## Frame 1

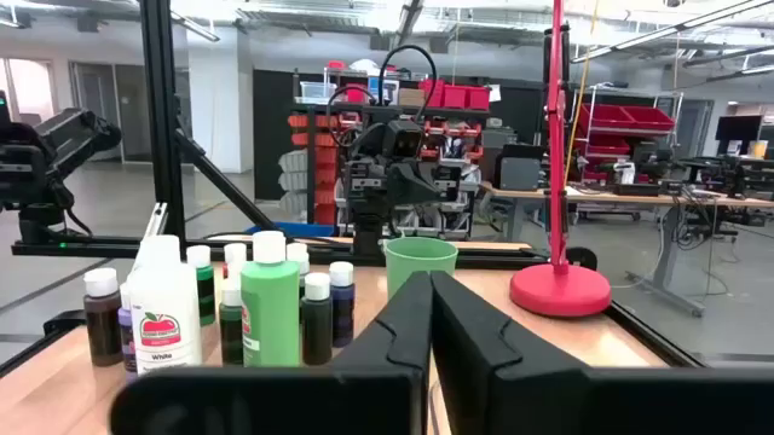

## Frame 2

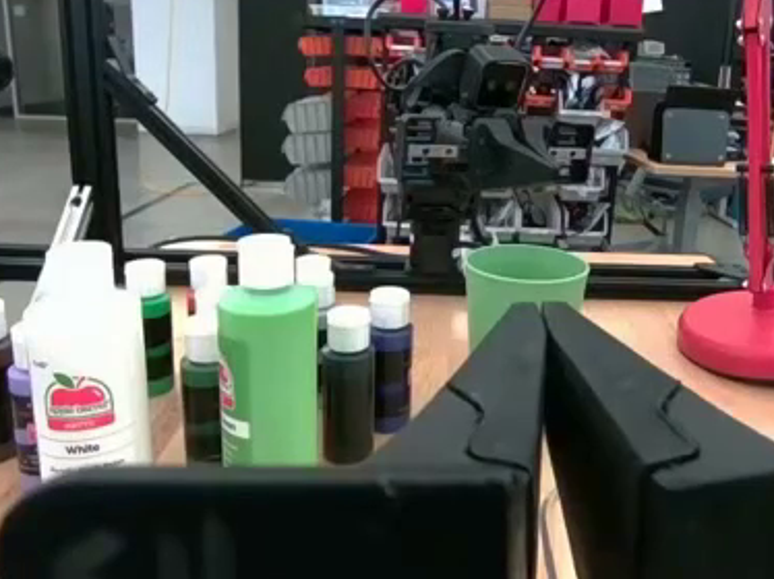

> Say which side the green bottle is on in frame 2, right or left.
left
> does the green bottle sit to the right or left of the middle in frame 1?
left
